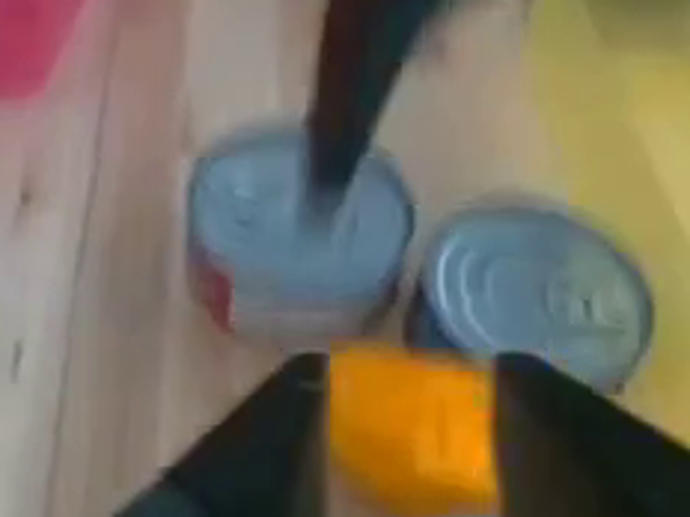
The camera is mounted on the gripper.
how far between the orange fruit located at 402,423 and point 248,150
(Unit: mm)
About 133mm
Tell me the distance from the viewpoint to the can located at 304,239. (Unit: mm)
About 349mm
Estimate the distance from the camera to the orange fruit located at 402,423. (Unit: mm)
About 290mm
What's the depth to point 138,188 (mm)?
About 391mm
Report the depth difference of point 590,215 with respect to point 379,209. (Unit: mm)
About 56mm
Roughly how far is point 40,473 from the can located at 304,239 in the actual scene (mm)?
About 119mm
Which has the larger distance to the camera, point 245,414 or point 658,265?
Point 658,265
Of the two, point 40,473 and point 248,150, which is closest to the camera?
Point 40,473
